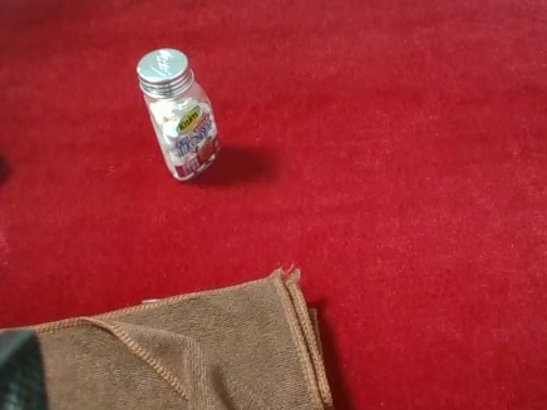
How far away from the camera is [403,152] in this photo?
0.52 m

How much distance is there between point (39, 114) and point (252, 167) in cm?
17.8

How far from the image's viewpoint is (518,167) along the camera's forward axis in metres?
0.49

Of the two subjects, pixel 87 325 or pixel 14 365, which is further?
pixel 87 325

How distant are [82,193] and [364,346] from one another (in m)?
0.22

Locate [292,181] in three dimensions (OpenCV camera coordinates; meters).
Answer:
(0.013, -0.016, 0.508)

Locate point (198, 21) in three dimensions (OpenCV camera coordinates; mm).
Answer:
(-63, -154, 638)

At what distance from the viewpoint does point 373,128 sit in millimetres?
532

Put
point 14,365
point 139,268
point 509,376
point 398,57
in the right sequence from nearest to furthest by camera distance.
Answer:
point 14,365 < point 509,376 < point 139,268 < point 398,57

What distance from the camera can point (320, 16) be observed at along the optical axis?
62.4 cm

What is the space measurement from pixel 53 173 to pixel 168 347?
0.20 metres

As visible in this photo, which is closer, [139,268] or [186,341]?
[186,341]

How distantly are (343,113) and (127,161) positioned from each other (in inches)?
6.20

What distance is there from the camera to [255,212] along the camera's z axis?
1.622 feet

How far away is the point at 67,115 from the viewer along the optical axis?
0.58 m

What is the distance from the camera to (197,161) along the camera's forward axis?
513 mm

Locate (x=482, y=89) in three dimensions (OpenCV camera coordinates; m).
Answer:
(0.153, -0.084, 0.546)

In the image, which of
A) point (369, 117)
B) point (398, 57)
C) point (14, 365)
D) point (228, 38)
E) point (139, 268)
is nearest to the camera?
point (14, 365)

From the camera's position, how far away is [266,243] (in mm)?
477

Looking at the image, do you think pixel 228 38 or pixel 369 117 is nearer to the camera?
pixel 369 117

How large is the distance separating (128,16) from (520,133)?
1.128ft

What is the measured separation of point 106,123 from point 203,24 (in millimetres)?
131

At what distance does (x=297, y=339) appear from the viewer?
40.5 centimetres
